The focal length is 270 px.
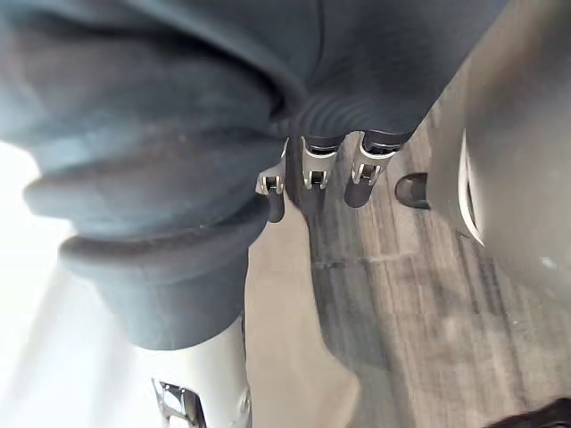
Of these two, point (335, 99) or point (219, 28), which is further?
point (335, 99)

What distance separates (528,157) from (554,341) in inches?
21.83

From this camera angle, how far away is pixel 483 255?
1.761 ft

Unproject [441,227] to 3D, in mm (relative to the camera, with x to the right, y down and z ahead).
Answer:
(346, 5, 576)

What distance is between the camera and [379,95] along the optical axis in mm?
72

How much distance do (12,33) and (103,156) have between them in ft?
0.058

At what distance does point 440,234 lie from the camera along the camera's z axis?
1.887 feet

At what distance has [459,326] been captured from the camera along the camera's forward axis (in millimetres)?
548

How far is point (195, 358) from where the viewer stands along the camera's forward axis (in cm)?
6.4

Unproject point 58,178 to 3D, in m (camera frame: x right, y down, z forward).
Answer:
(-0.036, -0.008, 0.044)

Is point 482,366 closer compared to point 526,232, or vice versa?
point 526,232

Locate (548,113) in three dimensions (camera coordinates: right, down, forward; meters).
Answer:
(0.129, -0.054, 0.127)

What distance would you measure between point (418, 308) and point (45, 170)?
667 millimetres

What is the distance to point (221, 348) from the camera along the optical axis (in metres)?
0.067

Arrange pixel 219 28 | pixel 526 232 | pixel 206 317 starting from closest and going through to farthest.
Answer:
pixel 219 28
pixel 206 317
pixel 526 232

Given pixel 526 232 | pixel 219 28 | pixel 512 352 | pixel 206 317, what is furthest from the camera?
pixel 512 352

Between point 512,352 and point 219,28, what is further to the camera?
point 512,352

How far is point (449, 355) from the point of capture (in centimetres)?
55.4

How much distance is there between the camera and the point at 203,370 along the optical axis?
66mm

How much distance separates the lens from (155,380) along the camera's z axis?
66 mm

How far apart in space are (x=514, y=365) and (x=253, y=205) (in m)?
0.681

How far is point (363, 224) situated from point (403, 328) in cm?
24.8

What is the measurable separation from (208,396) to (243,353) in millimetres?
13
